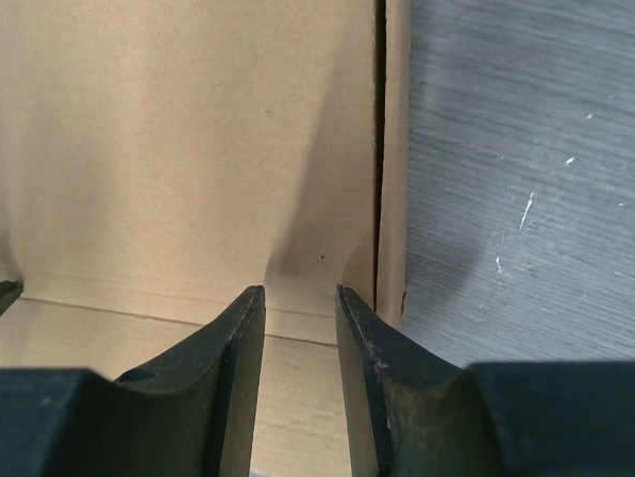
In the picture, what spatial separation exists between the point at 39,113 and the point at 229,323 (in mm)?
136

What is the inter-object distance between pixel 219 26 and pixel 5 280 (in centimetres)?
16.5

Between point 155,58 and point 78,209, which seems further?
point 78,209

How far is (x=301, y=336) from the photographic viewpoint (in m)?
0.17

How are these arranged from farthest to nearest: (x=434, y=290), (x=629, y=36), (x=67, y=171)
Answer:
1. (x=434, y=290)
2. (x=67, y=171)
3. (x=629, y=36)

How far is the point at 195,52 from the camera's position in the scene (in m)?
0.15

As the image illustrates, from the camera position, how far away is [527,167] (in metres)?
0.17

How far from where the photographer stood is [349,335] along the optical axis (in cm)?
10.3

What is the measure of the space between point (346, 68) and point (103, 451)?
0.13 metres

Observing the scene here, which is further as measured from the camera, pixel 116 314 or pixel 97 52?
pixel 116 314

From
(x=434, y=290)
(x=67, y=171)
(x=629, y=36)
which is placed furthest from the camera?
(x=434, y=290)

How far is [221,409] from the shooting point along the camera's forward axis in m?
0.07

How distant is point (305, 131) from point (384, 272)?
0.192 feet

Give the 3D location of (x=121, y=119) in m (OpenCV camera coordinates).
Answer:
(-0.078, -0.047, 0.164)

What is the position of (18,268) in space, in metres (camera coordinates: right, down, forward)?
(-0.146, 0.015, 0.197)

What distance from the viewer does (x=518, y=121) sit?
16.9 cm

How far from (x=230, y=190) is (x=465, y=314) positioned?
126 mm

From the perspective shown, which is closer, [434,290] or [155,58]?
[155,58]

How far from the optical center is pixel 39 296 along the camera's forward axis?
0.650ft

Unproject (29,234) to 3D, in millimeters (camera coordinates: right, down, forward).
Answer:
(-135, -2, 189)

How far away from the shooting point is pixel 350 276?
0.517 feet

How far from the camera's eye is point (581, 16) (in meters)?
0.15

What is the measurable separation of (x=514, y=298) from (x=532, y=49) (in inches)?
4.14
